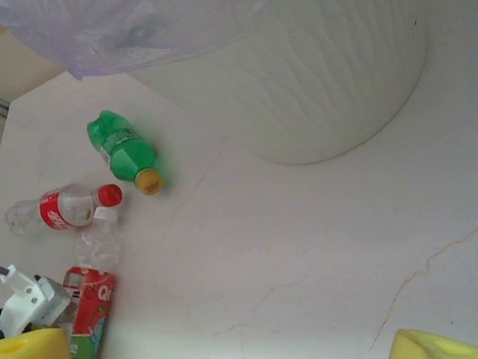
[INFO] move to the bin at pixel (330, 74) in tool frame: Right 0.07 meters / up 0.05 meters / forward 0.20 meters
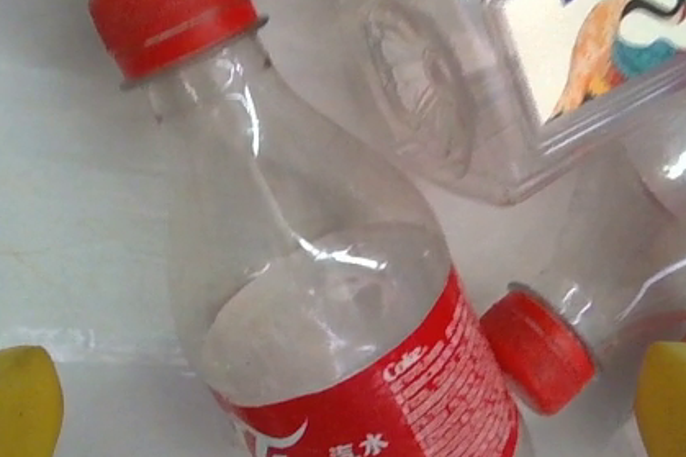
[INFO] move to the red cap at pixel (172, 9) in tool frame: Left 0.03 meters / up 0.04 meters / forward 0.05 meters
